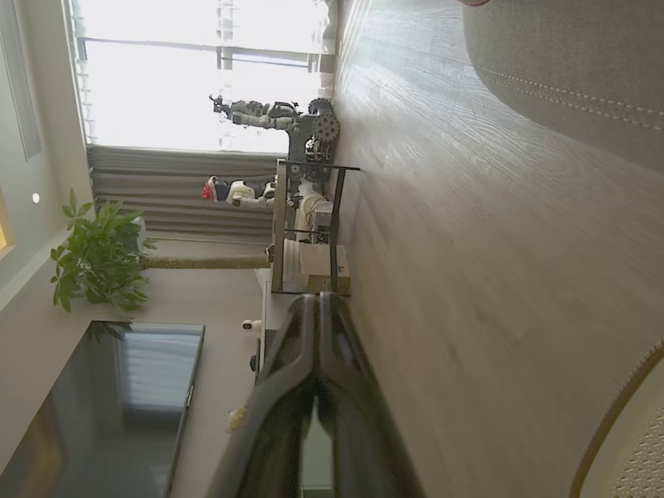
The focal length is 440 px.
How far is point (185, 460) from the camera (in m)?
2.20
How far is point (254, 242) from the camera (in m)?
4.21
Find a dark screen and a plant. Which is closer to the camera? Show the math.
Dark screen: at (102, 414), depth: about 238.6 cm
Plant: at (99, 259), depth: about 336.0 cm
Compare the depths: 238.6 < 336.0
Closer to the camera: dark screen
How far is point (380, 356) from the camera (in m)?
2.02
